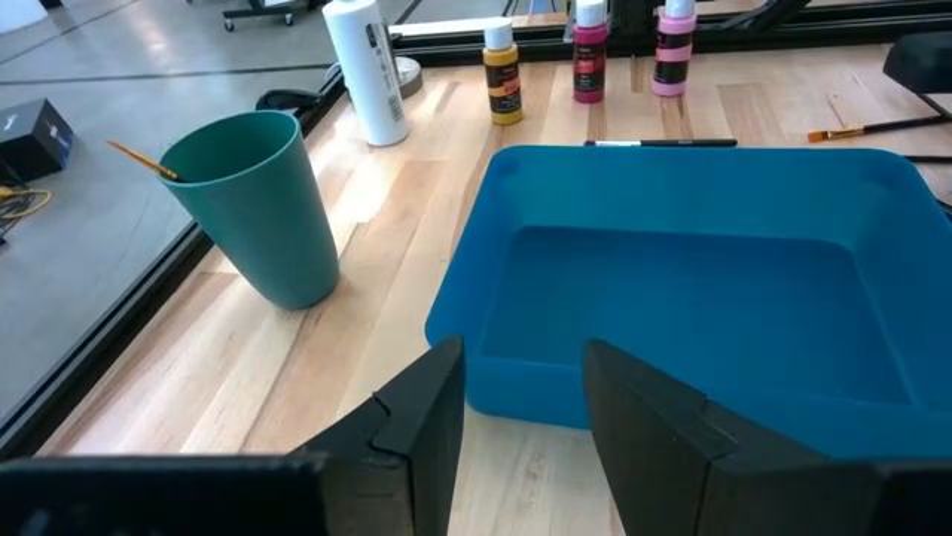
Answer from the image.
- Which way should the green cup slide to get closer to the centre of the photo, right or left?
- Right
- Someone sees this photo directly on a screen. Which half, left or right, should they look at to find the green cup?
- Left
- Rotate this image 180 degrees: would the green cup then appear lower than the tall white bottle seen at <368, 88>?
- No
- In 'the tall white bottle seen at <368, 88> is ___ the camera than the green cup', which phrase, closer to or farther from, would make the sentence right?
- Farther from
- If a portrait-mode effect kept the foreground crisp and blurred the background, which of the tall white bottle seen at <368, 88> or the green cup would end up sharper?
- The green cup
